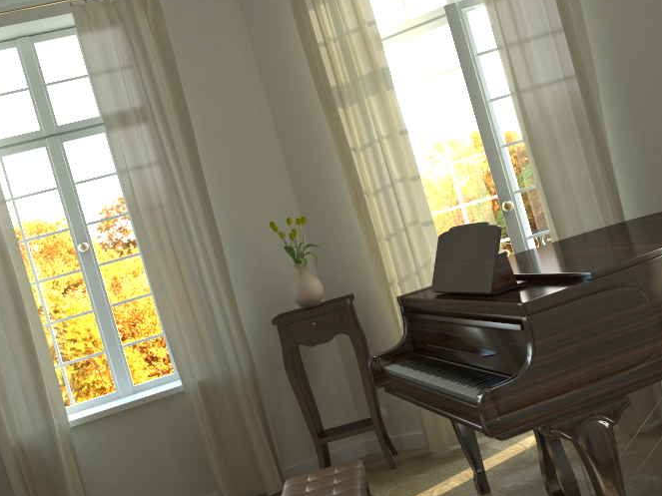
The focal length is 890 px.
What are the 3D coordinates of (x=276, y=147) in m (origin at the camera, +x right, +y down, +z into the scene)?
(-0.38, -0.70, 6.11)

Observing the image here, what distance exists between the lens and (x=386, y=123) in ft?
18.0

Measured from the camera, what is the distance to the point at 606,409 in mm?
3105

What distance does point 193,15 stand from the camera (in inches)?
237

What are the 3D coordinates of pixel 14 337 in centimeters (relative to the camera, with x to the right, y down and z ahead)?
(-192, 54, 549)

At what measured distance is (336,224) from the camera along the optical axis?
19.7ft

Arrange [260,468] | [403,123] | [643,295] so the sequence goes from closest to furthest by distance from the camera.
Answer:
[643,295] < [403,123] < [260,468]

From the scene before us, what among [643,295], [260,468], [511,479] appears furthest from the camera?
[260,468]

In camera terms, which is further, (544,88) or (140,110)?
(140,110)

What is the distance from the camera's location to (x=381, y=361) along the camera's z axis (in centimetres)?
441

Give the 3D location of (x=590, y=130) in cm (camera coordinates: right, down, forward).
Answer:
(144, -66, 485)

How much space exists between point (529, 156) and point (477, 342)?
182 centimetres

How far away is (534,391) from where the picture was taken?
3.02 m

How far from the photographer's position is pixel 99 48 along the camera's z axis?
5.74m

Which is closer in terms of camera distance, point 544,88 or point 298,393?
point 544,88

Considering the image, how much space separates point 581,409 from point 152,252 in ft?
11.1

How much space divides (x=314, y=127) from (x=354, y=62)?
61cm

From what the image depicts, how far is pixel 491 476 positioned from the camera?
4.94 meters

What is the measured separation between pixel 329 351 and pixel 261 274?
0.71m

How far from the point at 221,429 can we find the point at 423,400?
7.88ft

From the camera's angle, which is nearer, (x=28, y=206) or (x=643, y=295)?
(x=643, y=295)

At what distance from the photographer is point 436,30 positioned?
5.72m

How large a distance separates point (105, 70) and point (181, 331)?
5.76 ft
